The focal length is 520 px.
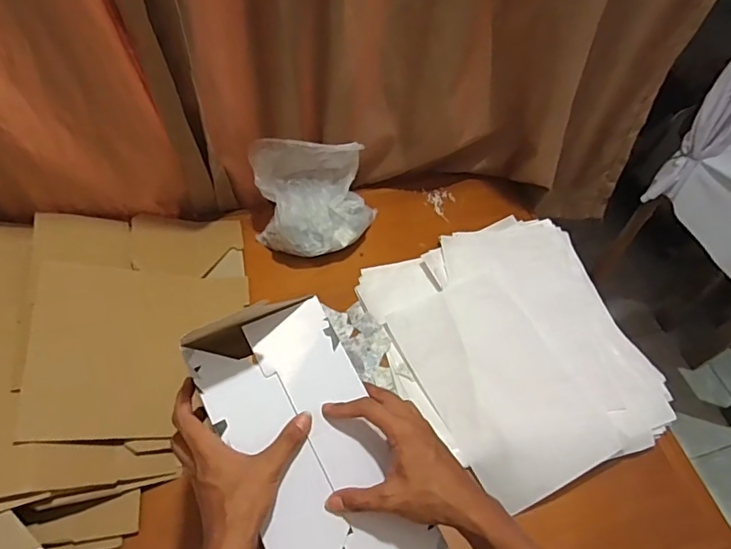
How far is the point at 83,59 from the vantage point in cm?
67.3

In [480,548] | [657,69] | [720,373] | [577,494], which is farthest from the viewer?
[720,373]

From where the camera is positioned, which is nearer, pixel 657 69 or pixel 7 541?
pixel 7 541

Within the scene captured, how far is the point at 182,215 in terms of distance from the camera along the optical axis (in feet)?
3.374

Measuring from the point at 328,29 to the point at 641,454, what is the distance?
30.23 inches

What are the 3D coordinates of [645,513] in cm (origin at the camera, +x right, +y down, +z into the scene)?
(39.4, 33.7, 73.9)

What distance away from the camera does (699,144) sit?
1008 mm

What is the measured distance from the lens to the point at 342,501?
1.513 feet

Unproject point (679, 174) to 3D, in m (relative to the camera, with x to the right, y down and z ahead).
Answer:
(0.637, -0.204, 1.064)

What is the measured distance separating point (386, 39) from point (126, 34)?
36.3 centimetres

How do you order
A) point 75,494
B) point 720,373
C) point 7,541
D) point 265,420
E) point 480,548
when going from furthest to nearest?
point 720,373
point 75,494
point 7,541
point 265,420
point 480,548

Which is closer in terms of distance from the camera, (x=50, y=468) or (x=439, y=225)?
(x=50, y=468)

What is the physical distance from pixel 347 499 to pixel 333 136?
638 mm

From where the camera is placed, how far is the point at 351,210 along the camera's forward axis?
94.3 cm

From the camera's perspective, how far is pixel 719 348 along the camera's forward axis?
63.52 inches

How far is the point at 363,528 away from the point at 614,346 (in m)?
0.575

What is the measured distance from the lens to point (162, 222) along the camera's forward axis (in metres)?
0.953

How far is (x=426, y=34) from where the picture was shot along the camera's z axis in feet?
2.563

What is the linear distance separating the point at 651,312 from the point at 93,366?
1.722 m

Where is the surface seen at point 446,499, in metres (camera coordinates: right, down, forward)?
(0.066, 0.185, 0.429)

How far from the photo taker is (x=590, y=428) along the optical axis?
76.5cm

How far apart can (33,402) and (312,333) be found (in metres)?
0.423
